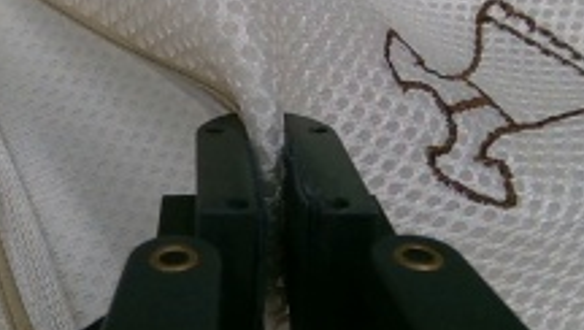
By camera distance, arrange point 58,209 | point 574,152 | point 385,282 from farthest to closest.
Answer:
point 574,152 → point 58,209 → point 385,282

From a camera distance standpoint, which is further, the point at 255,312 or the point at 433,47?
the point at 433,47

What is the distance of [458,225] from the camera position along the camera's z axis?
0.506 ft

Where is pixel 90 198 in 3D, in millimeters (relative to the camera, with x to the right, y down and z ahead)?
(-50, 8, 142)

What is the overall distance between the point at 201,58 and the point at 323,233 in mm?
61

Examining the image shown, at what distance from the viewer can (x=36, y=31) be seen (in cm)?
15.7

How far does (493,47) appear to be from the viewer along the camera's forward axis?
0.196m

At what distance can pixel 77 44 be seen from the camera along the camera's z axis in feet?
0.513

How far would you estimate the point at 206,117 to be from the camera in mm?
148

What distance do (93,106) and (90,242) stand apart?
38mm

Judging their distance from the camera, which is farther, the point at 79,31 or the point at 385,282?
the point at 79,31

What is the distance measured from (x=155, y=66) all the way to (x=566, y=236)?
0.116 meters

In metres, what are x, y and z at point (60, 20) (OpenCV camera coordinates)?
(-0.065, -0.041, 0.157)

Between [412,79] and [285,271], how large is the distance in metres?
0.094

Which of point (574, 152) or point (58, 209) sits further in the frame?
point (574, 152)

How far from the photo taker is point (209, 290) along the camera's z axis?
65mm

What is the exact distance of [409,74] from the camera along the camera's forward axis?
17.0cm

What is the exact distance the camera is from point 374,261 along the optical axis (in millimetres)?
72

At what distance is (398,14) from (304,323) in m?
0.137

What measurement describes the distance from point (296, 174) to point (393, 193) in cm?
6.6

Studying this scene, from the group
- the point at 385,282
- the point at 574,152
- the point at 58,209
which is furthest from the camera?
the point at 574,152

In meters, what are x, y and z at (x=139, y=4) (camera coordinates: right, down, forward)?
(-0.036, -0.038, 0.132)

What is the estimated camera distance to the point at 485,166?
6.65 inches
